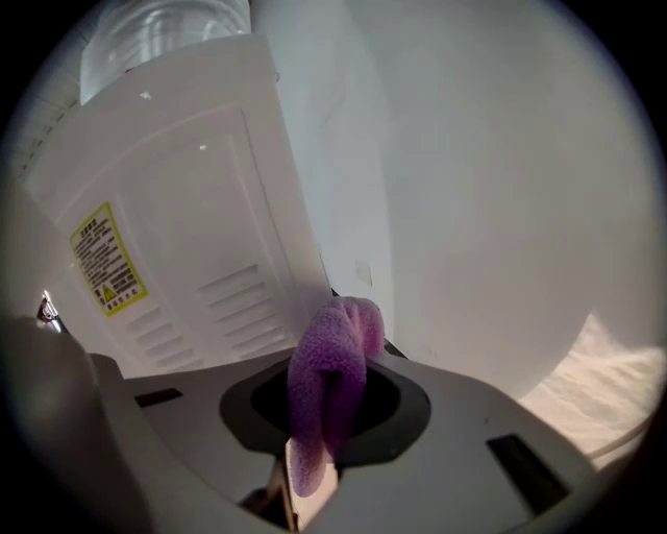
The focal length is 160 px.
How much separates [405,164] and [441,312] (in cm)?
34.4

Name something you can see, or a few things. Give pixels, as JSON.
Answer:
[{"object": "vented panel", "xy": [239, 304]}, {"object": "bottle", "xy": [166, 31]}, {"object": "purple cloth", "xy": [330, 365]}]

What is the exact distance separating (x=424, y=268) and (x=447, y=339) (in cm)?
20.2

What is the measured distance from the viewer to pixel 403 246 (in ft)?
1.205

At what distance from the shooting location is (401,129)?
0.759 feet

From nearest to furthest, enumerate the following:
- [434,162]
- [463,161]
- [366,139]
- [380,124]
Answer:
[463,161], [434,162], [380,124], [366,139]

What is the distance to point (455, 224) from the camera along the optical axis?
0.233 meters

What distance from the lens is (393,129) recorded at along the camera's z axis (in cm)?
24.5

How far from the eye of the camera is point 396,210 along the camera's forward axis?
1.116 ft

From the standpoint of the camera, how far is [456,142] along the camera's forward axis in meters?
0.165

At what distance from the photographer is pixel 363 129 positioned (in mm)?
307

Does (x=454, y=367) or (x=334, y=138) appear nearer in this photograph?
(x=454, y=367)

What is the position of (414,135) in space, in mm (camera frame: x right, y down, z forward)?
(151, -243, 217)

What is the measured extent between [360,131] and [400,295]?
465 millimetres

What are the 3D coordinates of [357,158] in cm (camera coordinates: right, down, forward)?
(7.1, -29.3, 36.7)

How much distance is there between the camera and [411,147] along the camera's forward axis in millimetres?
236

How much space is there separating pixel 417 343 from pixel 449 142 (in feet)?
1.745

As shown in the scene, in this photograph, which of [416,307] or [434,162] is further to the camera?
[416,307]
